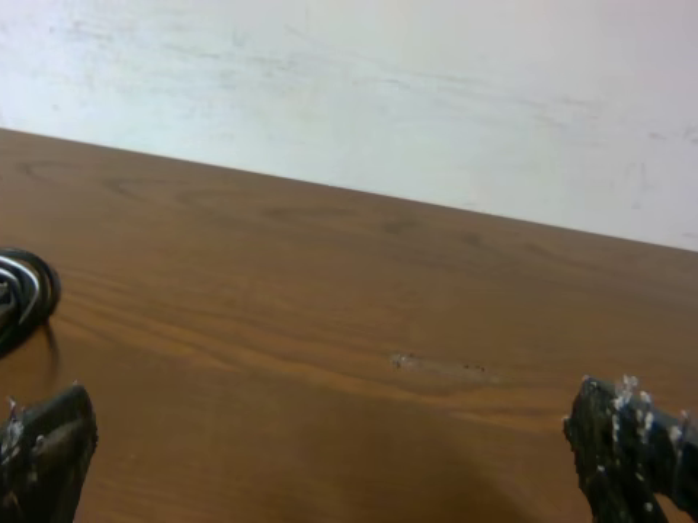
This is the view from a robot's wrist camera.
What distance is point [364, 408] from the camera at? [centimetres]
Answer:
31.4
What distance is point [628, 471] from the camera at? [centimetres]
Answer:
8.0
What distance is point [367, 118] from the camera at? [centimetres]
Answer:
57.3
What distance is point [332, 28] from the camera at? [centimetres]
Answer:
52.6
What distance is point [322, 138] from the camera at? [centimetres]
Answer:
59.1
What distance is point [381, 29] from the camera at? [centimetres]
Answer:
52.2
